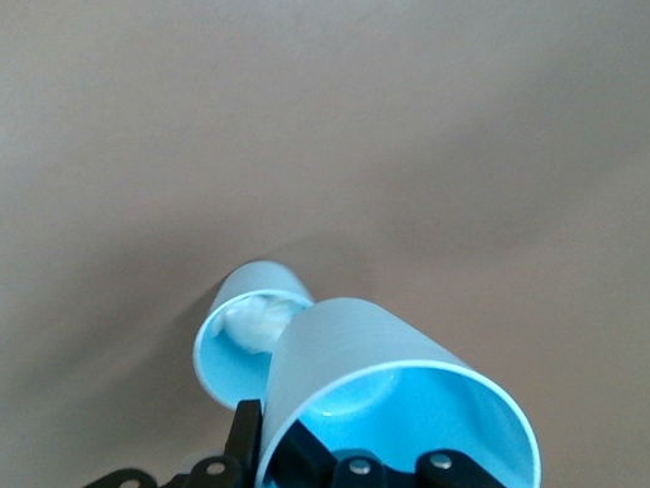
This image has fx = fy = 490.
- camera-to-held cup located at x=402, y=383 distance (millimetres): 207
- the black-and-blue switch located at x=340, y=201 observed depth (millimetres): No black-and-blue switch in this image
